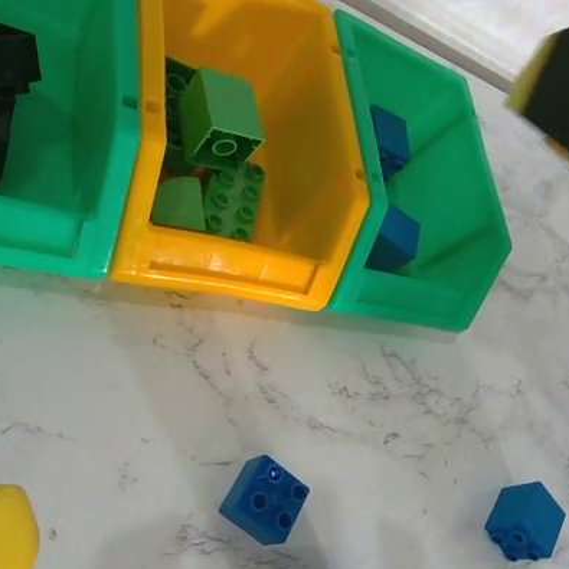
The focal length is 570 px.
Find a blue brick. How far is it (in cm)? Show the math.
Position in the image: (264, 503)
Opposite edges: (247, 532), (284, 469)
Size in the image = √((284 − 247)² + (532 − 469)²) = 73 px
Physical size ≈ 3.5 cm
Distance from the camera = focal length × physical size ÷ size in the image = 570 × 3.5 ÷ 73 = 27.3 cm
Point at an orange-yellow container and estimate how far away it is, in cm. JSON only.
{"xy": [280, 43], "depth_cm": 34.0}
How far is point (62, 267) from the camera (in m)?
0.241
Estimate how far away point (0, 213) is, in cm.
21.9
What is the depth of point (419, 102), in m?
0.408
